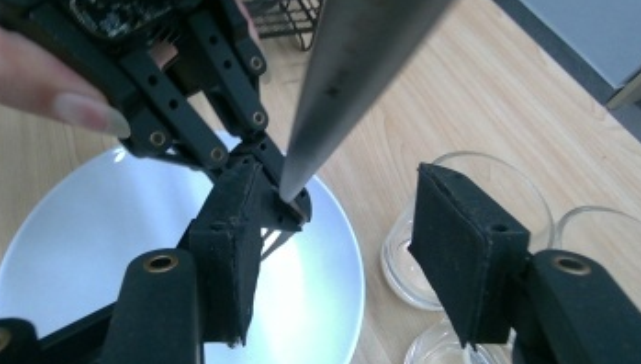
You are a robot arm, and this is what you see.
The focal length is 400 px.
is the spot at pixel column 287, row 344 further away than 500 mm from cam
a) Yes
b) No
b
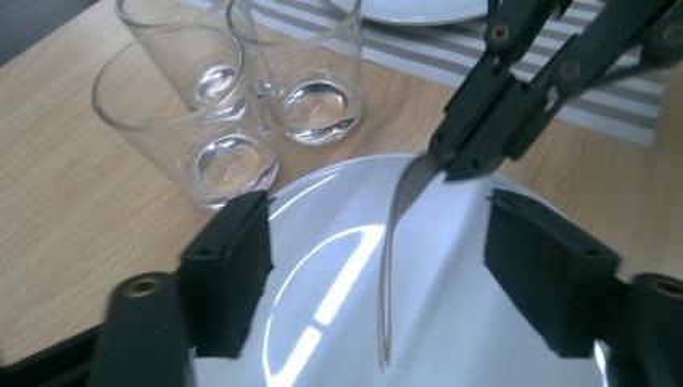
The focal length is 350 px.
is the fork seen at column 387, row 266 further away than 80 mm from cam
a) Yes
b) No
a
